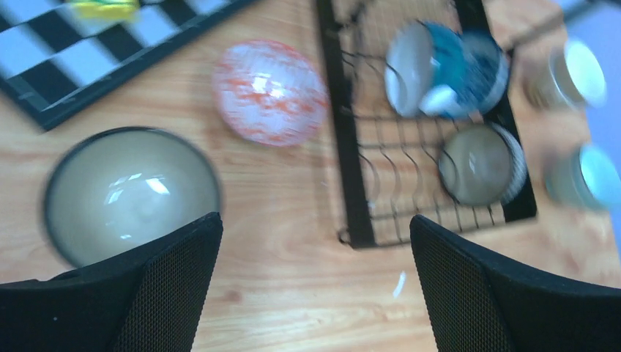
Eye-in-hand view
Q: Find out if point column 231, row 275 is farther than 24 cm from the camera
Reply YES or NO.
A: YES
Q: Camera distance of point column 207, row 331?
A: 30.4 cm
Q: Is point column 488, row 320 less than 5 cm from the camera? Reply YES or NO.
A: NO
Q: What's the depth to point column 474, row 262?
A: 8.9 cm
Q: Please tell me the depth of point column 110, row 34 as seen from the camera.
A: 30.2 cm
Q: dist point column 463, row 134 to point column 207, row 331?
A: 39.0 cm
